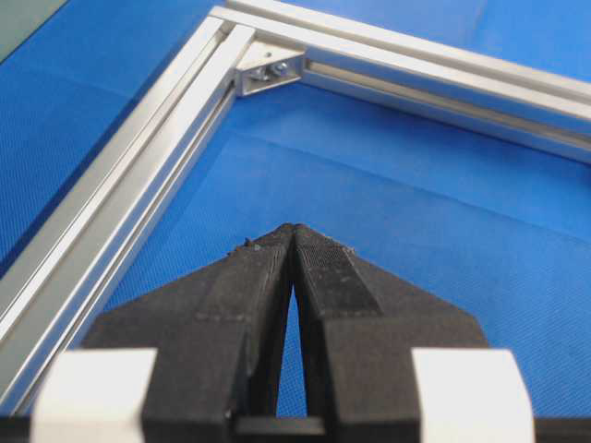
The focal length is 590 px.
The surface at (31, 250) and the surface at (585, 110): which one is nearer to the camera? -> surface at (31, 250)
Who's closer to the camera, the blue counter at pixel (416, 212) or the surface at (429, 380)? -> surface at (429, 380)
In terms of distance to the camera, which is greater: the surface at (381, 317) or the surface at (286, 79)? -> surface at (286, 79)
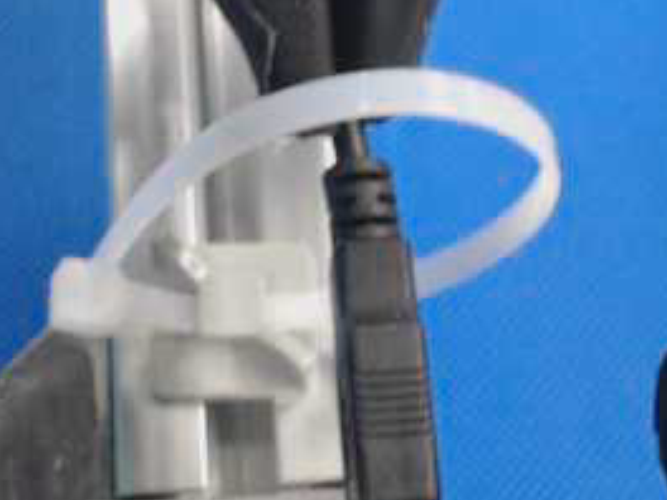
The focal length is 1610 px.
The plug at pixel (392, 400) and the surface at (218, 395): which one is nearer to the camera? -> plug at pixel (392, 400)
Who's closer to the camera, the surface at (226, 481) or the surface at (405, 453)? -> surface at (405, 453)
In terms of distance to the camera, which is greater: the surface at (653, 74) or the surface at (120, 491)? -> surface at (653, 74)
